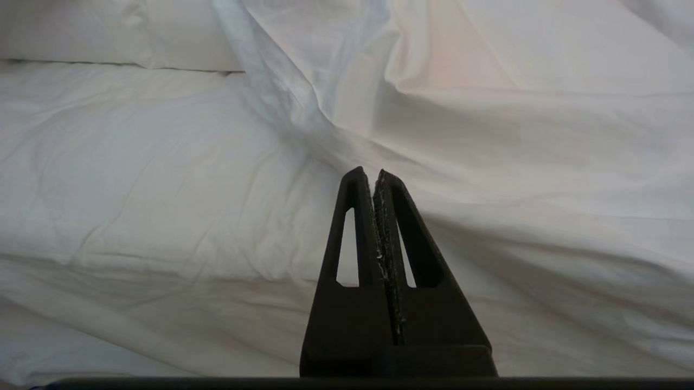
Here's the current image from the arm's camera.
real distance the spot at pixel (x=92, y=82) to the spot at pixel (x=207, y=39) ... 147 mm
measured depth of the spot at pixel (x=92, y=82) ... 407 mm
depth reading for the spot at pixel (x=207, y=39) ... 396 mm
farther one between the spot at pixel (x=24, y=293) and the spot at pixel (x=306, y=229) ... the spot at pixel (x=24, y=293)
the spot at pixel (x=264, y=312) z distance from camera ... 312 mm
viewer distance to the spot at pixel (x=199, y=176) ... 308 mm
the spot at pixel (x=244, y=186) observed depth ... 299 mm
